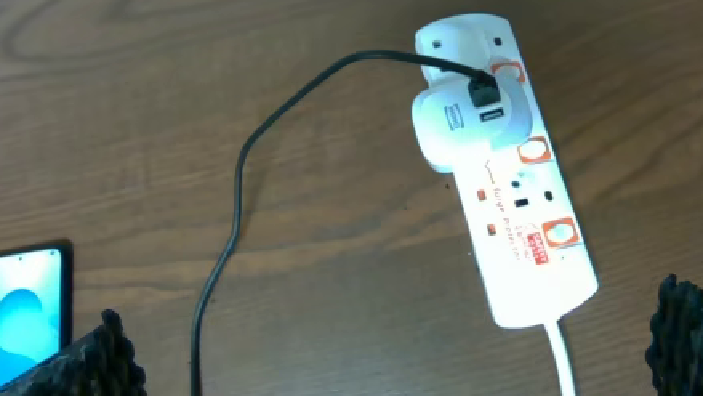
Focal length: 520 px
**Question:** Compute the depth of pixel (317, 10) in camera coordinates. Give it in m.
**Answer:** It's about 0.399m away.

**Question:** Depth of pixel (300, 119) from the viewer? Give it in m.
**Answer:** That's 0.386m.

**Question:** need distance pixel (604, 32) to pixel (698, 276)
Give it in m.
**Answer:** Just about 0.173m.

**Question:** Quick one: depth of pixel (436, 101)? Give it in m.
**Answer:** About 0.306m from the camera.

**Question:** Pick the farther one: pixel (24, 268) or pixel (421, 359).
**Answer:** The more distant is pixel (24, 268).

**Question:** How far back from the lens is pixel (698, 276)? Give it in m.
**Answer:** Depth: 0.313m.

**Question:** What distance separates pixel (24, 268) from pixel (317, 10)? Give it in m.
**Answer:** roughly 0.295m

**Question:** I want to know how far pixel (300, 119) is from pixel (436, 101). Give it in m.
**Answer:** About 0.120m apart.

